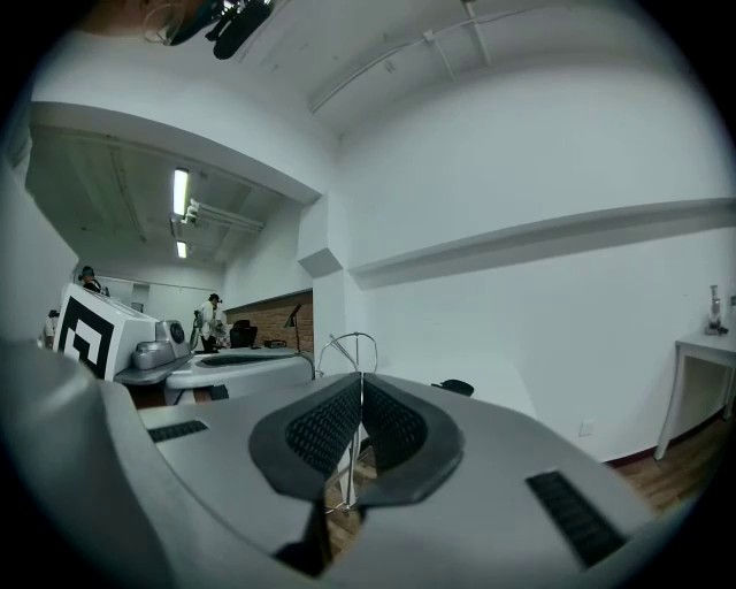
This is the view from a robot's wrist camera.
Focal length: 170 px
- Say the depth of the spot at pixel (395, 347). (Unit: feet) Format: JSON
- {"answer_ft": 3.9}
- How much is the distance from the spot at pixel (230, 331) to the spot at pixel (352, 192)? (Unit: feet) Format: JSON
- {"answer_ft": 8.0}
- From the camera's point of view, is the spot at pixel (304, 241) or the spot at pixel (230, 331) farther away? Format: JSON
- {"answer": "spot at pixel (230, 331)"}
